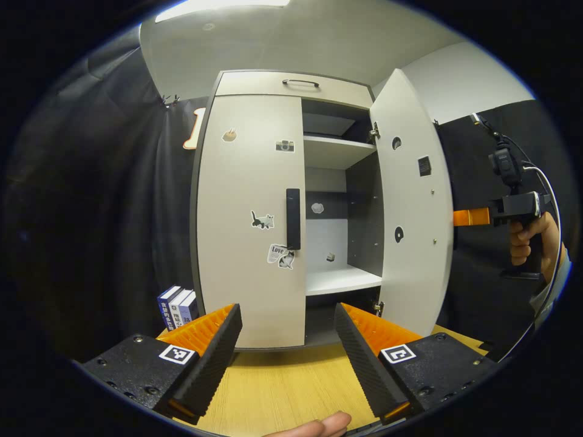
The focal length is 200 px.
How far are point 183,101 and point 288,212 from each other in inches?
40.19

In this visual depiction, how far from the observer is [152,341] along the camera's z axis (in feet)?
0.194

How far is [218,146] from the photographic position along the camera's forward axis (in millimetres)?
393

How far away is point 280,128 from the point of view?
41.8 cm

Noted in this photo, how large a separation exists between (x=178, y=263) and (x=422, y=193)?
919mm

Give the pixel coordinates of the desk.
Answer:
(276, 388)

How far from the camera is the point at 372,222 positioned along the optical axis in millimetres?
553

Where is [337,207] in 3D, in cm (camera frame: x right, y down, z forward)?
(18.0, -4.7, 73.4)

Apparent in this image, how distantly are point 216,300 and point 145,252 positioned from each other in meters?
0.531

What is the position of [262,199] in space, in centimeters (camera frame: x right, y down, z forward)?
(-6.0, -4.4, 40.2)

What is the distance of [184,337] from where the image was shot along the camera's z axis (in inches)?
3.14

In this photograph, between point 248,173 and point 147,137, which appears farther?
point 147,137

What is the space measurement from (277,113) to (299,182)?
217 millimetres

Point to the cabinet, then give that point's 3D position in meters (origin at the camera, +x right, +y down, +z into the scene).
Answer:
[258,212], at (-0.069, -0.014, 0.400)

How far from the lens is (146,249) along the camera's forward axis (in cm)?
66.2

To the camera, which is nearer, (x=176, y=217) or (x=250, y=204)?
(x=250, y=204)

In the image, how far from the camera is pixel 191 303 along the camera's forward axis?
0.465 metres

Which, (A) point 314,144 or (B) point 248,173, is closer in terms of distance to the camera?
(B) point 248,173

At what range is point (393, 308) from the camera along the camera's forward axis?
394 mm
